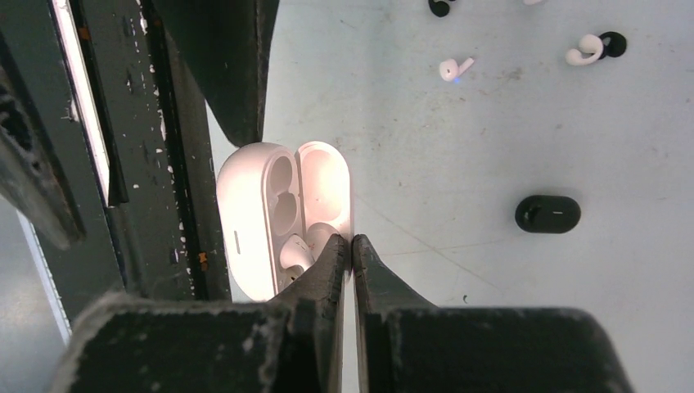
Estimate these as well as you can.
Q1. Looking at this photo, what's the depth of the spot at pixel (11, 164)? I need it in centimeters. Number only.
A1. 7.4

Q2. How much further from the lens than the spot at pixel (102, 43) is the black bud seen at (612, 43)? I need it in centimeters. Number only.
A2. 4.8

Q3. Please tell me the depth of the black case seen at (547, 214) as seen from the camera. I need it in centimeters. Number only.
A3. 34.3

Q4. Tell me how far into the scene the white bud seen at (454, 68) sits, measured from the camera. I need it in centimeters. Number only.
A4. 29.1

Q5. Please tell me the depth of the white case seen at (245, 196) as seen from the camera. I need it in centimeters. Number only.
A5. 11.6

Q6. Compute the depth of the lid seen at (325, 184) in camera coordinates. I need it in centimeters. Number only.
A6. 13.2

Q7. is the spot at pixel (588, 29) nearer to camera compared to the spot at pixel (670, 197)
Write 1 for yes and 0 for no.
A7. 1

